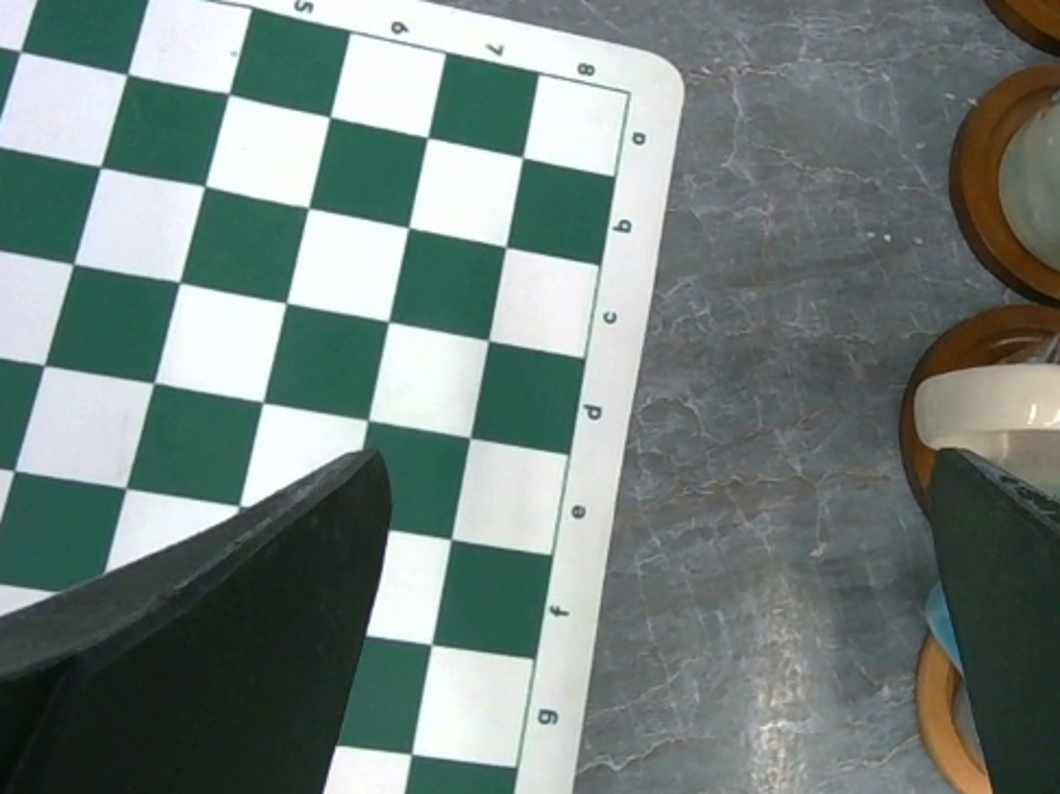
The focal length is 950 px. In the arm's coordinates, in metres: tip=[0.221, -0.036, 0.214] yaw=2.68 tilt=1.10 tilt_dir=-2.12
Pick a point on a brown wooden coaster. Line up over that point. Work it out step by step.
Brown wooden coaster: at (941, 740)
Going straight down, the gripper lands at: (568, 525)
Error right in the image ≈ 0.140 m
Error up in the image ≈ -0.080 m
Image right, in the arm's axes = (cos(yaw), sin(yaw)) = (cos(2.68), sin(2.68)) = (-0.895, 0.445)
Image up, in the arm's axes = (-sin(yaw), cos(yaw)) = (-0.445, -0.895)
Move = error right × image right + error up × image up = 0.140 × (-0.895, 0.445) + (-0.080) × (-0.445, -0.895) = (-0.090, 0.134) m
New position = tip + move = (0.221, -0.036) + (-0.090, 0.134) = (0.131, 0.098) m
Distance to move = √((-0.090)² + 0.134²) = 0.161 m
Lined up to begin with (within 0.02 m)? 0.161 ≥ 0.02, so no
